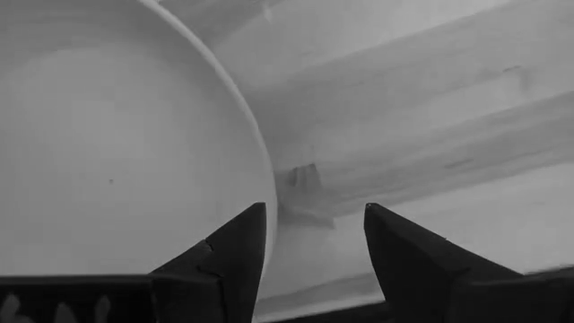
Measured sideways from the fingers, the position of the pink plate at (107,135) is 102 mm to the left.
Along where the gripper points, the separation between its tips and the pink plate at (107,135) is 44 mm.
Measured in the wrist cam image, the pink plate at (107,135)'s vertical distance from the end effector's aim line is 20 mm up.
